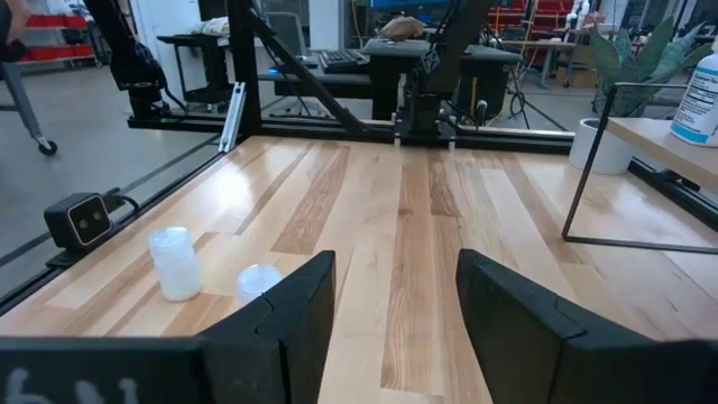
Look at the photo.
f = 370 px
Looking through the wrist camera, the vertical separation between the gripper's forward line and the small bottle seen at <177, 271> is 104 millimeters down.
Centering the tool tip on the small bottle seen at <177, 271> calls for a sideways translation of 169 millimeters to the left.
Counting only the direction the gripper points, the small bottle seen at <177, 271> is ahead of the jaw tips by 176 millimeters.
